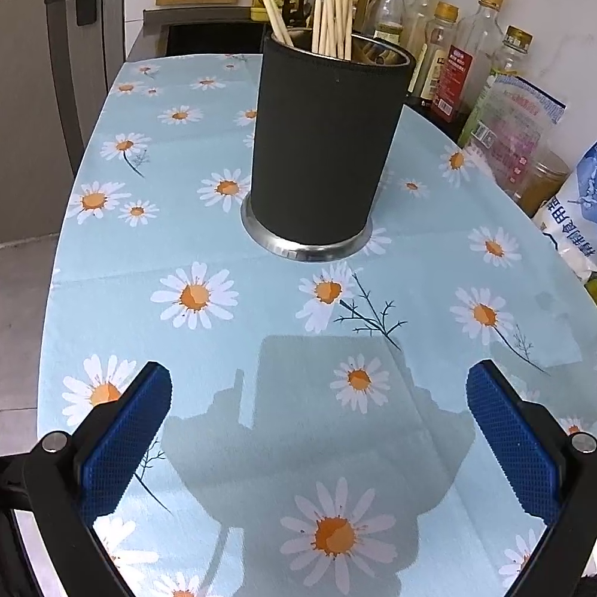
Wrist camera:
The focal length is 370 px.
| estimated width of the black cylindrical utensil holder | 4 inches |
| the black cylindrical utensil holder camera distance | 9 inches |
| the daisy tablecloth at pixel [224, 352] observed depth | 9 inches |
